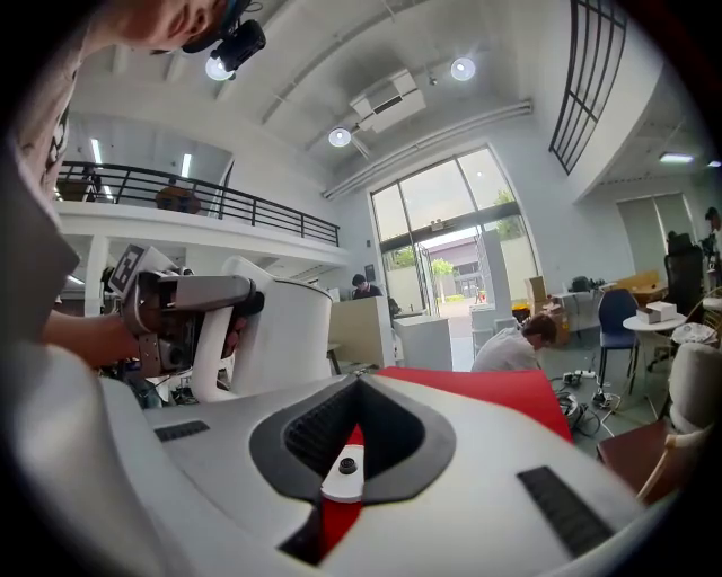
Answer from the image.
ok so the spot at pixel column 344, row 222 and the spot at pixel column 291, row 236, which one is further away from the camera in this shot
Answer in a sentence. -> I'd go with the spot at pixel column 344, row 222.
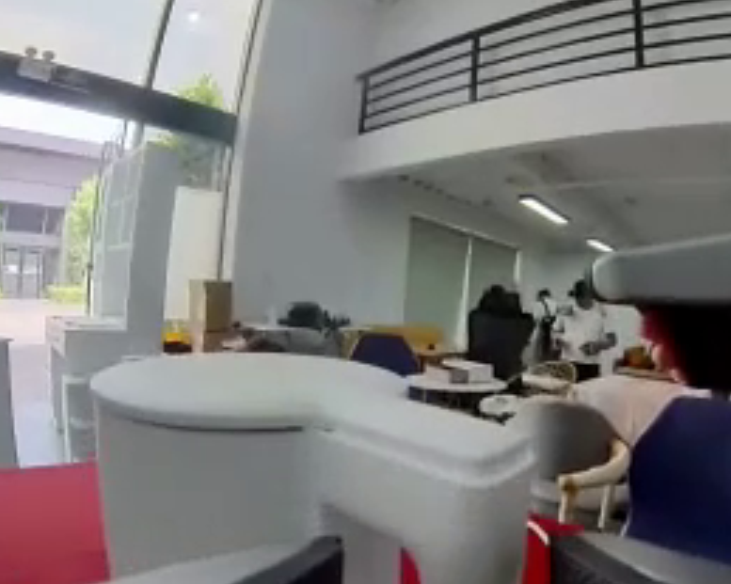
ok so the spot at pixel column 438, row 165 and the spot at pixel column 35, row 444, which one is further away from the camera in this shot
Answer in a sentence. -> I'd go with the spot at pixel column 438, row 165.
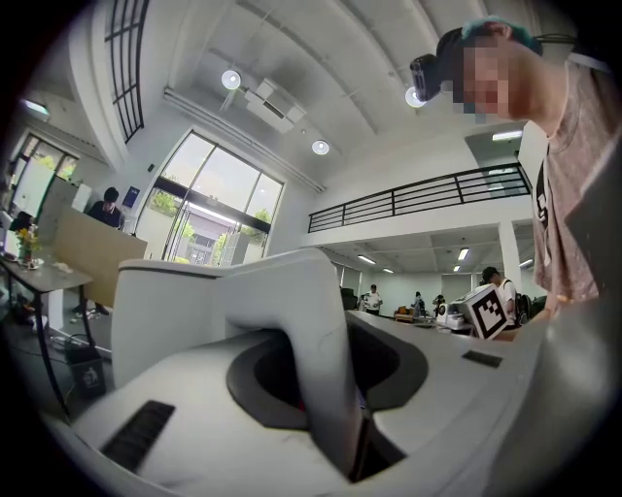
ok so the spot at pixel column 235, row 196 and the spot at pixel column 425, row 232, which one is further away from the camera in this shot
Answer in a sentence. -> I'd go with the spot at pixel column 235, row 196.
